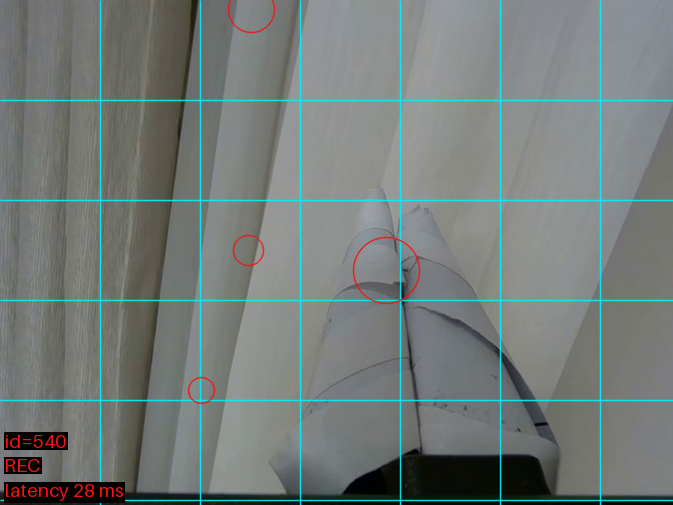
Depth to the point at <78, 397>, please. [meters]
It's 0.337 m away.

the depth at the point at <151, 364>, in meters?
Estimated at 0.319 m.

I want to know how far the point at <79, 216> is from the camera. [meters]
It's about 0.303 m away.

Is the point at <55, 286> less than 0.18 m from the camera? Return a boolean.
false

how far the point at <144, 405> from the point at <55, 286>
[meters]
I'd say 0.105 m.

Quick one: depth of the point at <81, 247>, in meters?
Around 0.306 m.

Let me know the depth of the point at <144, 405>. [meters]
Close to 0.328 m.

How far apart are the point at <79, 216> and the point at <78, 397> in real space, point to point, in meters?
approx 0.136 m

